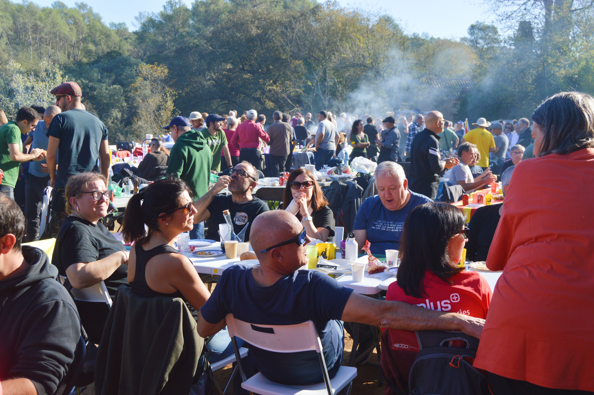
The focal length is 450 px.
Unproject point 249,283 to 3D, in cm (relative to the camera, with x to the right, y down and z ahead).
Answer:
(-20, 36, 185)

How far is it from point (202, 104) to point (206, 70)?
9.02 feet

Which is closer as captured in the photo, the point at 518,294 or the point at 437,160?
the point at 518,294

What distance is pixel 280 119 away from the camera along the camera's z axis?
10.2 meters

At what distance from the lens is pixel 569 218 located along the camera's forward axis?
1396 millimetres

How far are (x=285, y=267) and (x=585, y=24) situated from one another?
2643 cm

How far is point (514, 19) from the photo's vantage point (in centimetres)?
2530

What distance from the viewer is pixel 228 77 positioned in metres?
32.7

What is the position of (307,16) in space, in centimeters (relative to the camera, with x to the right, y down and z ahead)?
(81, -1360, 3353)

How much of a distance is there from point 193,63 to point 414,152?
100ft

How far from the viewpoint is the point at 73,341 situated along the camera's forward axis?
155 centimetres

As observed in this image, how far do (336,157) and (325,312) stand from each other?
7.78 m

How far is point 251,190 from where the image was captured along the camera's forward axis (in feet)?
13.4

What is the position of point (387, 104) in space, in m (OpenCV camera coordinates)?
(6.02, -6.20, 29.66)

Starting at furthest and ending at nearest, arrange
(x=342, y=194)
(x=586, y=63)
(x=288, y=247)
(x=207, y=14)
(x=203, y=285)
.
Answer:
(x=207, y=14)
(x=586, y=63)
(x=342, y=194)
(x=203, y=285)
(x=288, y=247)

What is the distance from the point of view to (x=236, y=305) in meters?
1.85

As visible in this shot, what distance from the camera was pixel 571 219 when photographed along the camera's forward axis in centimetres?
139

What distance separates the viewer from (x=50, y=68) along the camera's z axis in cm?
2720

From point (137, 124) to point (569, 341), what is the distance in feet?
86.5

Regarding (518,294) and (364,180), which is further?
(364,180)

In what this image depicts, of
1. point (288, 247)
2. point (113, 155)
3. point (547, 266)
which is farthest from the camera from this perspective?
point (113, 155)

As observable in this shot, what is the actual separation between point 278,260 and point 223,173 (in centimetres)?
607

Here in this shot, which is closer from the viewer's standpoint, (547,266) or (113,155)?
(547,266)
